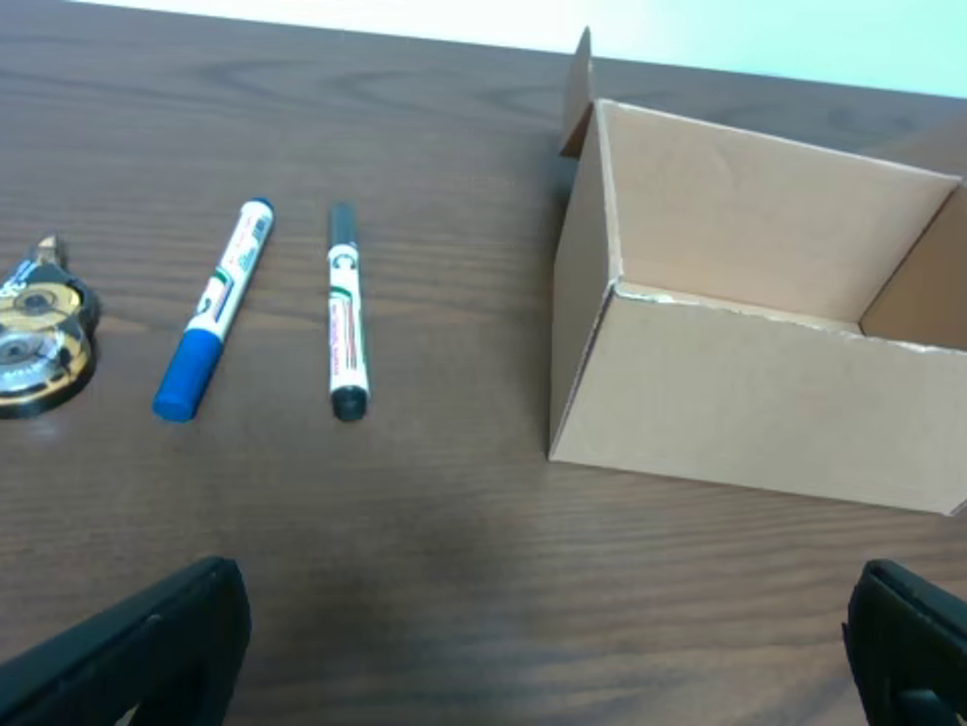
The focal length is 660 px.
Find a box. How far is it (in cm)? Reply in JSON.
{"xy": [822, 343], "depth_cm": 22.1}
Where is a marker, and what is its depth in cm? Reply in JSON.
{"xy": [200, 349], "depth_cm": 26.5}
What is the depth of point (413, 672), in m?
0.211
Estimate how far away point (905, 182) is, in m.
0.332
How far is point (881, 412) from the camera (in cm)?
24.7
